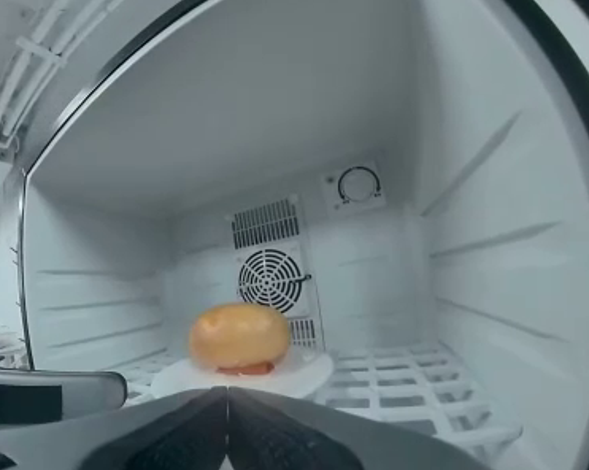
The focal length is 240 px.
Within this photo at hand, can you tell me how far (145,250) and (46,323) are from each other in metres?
0.170

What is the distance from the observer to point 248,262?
297mm

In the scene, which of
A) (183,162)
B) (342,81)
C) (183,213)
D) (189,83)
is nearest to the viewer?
(189,83)

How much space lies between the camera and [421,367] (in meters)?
0.176

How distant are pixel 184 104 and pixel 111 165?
10.9 cm

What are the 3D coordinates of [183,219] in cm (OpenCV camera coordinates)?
(-16.5, -2.6, 33.6)

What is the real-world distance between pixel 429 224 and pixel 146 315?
34.8 cm

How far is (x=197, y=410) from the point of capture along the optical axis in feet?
0.234

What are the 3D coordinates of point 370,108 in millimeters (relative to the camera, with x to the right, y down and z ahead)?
(69, -110, 206)

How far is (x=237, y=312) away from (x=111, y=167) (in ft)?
0.636

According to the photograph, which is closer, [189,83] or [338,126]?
[189,83]

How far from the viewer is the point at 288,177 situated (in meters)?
0.297

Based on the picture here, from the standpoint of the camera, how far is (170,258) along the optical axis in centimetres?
33.4

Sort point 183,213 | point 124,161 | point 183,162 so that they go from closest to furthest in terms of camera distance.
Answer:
point 124,161 < point 183,162 < point 183,213

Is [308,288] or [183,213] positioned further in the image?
[183,213]

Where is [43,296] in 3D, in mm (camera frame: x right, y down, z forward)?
(-246, 55, 150)

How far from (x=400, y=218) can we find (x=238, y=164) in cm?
18.4

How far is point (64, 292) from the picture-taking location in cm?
17.3

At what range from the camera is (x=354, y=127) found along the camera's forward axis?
233 millimetres

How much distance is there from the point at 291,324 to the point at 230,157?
20.1cm

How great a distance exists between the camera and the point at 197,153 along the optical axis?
0.224m

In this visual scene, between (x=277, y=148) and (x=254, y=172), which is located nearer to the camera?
(x=277, y=148)

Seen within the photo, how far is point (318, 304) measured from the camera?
269 millimetres
